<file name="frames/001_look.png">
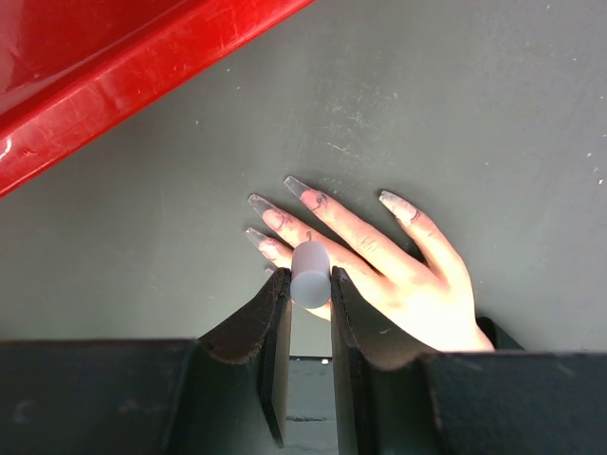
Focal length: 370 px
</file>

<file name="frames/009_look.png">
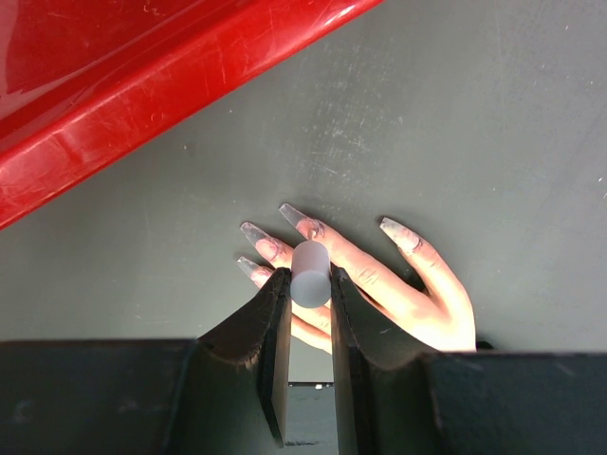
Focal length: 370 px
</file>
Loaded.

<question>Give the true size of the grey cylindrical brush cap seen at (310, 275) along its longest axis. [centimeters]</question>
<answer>Looks like 2.7cm.</answer>
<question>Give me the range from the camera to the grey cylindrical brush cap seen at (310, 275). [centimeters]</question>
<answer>It's about 13.3cm away.</answer>
